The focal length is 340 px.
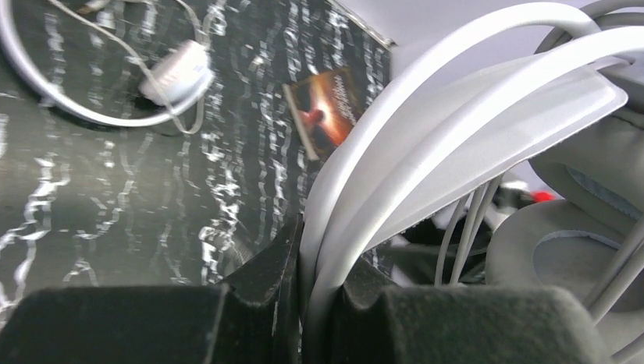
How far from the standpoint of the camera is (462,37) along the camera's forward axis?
91 millimetres

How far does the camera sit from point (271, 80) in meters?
0.576

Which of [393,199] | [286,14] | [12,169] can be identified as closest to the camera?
[393,199]

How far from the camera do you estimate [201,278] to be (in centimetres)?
45.0

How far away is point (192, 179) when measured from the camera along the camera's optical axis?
45.0cm

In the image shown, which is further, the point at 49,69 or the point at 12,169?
the point at 49,69

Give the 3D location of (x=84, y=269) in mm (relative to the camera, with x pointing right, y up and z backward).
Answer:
(-250, -92, -348)

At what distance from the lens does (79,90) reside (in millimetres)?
355

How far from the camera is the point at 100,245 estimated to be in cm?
36.1

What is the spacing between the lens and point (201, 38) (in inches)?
18.72

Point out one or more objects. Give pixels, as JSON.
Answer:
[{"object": "grey ear cup", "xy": [555, 251]}]

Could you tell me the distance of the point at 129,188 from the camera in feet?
1.271

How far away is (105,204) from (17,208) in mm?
75

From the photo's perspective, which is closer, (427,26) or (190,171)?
(190,171)

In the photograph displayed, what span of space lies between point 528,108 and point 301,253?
0.077m

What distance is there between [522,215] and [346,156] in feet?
0.589

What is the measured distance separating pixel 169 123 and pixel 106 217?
0.450 feet

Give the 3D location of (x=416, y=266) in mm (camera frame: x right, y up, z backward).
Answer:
(102, -92, -366)
